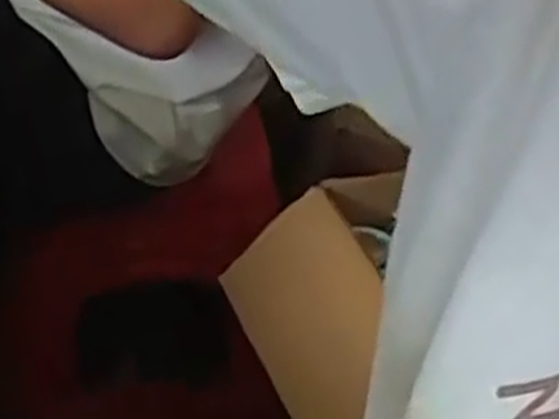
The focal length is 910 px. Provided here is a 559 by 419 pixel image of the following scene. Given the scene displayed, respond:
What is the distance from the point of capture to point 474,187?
0.26 meters

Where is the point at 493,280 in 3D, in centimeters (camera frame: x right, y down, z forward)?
(5.5, 1.9, 26.2)

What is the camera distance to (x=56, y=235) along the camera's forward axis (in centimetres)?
79.2

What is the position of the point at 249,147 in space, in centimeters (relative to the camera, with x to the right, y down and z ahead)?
(-3.3, -6.1, 92.3)

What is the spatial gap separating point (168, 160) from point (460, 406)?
0.61 m

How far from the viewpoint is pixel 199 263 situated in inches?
38.66

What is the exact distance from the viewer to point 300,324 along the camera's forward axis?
0.73 m

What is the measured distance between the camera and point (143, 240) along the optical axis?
932mm

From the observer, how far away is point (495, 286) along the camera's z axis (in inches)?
10.33

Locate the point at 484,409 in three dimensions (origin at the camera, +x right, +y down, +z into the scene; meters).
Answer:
(0.054, 0.055, 0.268)

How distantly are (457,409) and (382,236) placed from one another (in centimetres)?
47.2

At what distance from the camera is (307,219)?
70.2 centimetres

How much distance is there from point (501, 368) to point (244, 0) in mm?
127

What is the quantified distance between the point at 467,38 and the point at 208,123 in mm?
619

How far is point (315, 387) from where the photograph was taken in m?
0.74

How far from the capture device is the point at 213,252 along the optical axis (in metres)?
0.98

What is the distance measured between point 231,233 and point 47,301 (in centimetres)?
23.6
